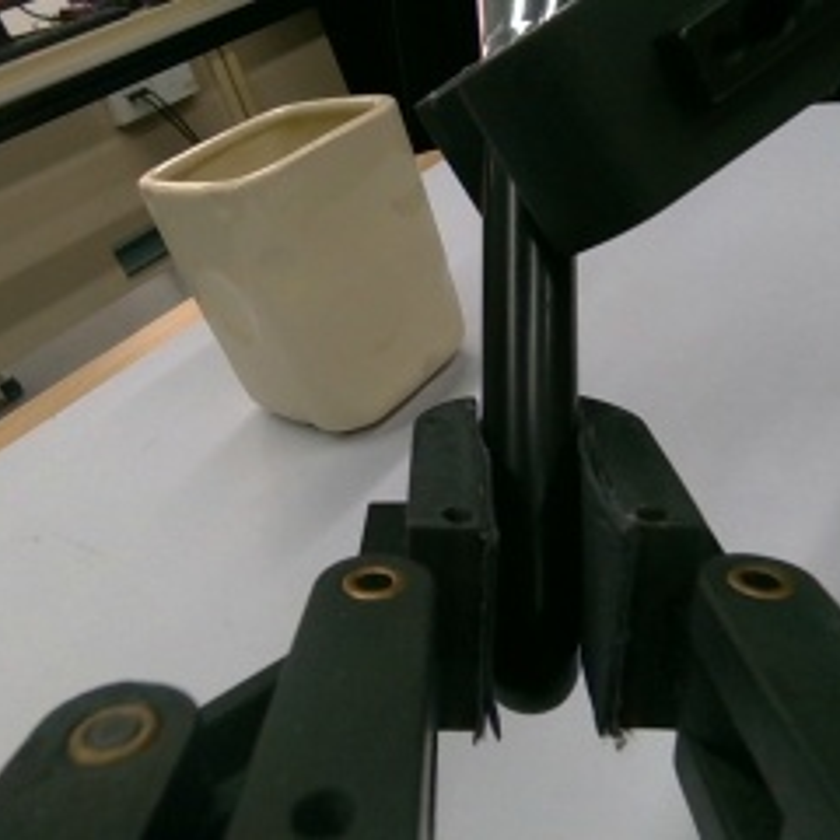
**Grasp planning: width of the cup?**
9.5 centimeters.

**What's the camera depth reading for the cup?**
24.5 centimeters.

